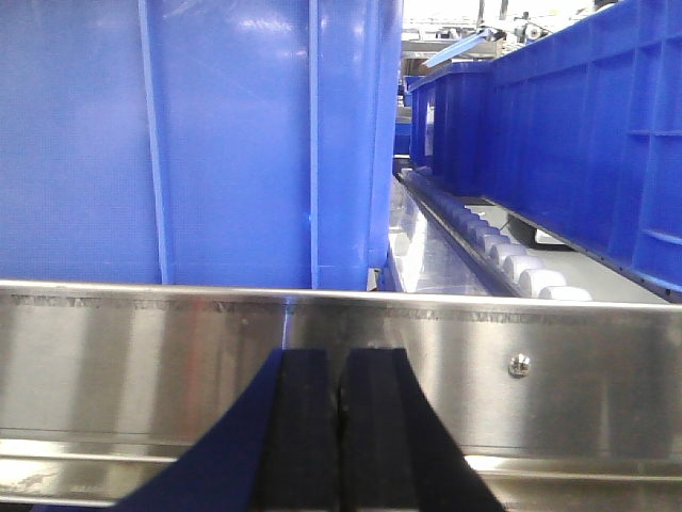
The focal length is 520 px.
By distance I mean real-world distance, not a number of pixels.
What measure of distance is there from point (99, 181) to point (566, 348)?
0.203 meters

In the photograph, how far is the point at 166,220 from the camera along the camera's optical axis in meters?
0.223

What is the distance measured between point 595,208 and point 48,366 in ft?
1.015

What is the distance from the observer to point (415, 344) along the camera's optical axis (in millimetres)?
214

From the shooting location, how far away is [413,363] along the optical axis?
0.231m

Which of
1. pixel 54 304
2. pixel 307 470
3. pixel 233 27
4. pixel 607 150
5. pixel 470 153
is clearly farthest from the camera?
pixel 470 153

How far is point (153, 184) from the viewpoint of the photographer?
22.0cm

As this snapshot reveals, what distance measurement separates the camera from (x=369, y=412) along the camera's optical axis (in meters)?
0.089

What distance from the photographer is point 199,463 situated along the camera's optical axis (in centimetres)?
7.5

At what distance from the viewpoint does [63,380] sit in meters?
0.232

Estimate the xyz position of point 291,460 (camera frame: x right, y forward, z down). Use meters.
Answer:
(-0.005, 0.077, 0.033)

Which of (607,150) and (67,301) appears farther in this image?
(607,150)

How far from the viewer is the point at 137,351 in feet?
0.752

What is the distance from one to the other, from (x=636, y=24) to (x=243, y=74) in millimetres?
207

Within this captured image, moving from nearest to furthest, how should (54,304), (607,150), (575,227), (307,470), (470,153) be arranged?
1. (307,470)
2. (54,304)
3. (607,150)
4. (575,227)
5. (470,153)

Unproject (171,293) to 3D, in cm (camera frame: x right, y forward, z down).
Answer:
(-6.7, 22.5, 2.7)

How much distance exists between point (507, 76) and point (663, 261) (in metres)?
0.321

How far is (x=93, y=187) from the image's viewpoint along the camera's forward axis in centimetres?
22.0

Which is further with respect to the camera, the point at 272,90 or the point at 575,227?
the point at 575,227

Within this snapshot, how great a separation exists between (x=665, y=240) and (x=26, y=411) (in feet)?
0.993

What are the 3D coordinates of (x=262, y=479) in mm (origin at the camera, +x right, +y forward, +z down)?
(-9, 71, 33)

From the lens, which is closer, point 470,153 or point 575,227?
point 575,227

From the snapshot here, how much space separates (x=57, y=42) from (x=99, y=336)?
0.403 feet
